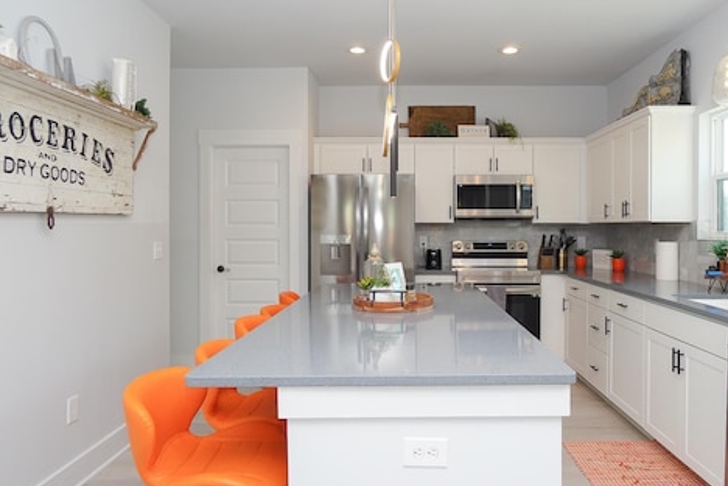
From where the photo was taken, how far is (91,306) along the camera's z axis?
3133mm

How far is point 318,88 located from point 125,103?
2662mm

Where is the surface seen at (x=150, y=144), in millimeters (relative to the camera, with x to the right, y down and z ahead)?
(-1385, -644, 3789)

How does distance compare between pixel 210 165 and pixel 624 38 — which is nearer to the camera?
pixel 624 38

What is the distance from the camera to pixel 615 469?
114 inches

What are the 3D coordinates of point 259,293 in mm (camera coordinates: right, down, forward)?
(-946, 463, 5196)

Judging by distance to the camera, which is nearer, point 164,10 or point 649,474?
point 649,474

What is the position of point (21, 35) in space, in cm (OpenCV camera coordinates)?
(-150, -91, 261)

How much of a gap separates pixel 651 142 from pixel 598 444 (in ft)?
6.99

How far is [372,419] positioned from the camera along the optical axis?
5.14 feet

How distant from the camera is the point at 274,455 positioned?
174 cm

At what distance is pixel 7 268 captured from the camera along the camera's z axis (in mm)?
2516

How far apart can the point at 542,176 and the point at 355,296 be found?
3023 mm

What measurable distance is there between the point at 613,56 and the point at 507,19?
136 cm

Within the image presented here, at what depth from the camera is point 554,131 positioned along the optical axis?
18.3 feet

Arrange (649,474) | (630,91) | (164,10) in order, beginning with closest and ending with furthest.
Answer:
(649,474) → (164,10) → (630,91)

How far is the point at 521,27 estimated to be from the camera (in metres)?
3.92

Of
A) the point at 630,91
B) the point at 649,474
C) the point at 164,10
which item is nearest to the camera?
the point at 649,474

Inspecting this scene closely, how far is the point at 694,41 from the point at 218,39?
3.48 meters

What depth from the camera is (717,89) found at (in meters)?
2.91

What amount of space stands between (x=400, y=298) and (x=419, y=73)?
3126 millimetres

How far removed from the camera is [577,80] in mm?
5336
